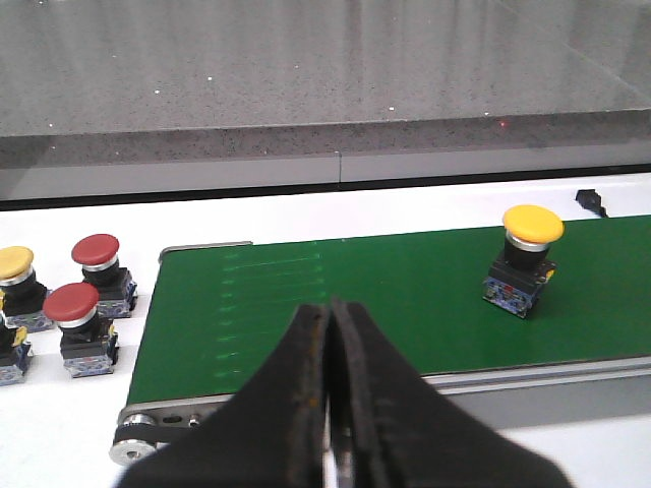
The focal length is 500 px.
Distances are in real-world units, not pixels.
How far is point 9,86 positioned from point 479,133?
1.994ft

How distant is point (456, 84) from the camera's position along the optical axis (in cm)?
65.8

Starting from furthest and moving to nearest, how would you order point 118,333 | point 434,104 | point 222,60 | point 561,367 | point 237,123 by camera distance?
point 222,60 > point 434,104 > point 237,123 > point 118,333 > point 561,367

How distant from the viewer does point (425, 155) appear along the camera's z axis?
619 mm

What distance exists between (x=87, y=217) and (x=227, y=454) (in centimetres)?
59.6

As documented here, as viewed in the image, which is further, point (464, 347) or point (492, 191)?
point (492, 191)

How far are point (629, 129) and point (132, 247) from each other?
1.961 feet

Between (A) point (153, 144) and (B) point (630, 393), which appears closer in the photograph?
(B) point (630, 393)

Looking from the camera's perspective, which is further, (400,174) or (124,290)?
(400,174)

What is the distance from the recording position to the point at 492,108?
0.598 metres

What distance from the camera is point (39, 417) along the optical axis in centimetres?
38.0

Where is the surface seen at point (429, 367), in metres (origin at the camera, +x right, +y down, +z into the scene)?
(0.069, 0.097, 0.332)

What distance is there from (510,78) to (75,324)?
591 mm

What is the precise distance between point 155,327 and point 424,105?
16.09 inches

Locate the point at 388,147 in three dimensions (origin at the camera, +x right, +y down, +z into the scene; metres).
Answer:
(0.074, -0.089, 0.601)

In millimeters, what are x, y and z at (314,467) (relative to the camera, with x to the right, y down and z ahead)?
(-1, 31, 63)

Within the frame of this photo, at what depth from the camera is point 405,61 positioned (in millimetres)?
737

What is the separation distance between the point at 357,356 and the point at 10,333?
15.87 inches

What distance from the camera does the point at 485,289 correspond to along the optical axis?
37.1 centimetres

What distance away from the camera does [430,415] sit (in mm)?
70

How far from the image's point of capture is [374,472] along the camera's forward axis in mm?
63

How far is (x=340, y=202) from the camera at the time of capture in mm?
612

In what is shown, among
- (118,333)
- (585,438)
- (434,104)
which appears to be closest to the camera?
(585,438)
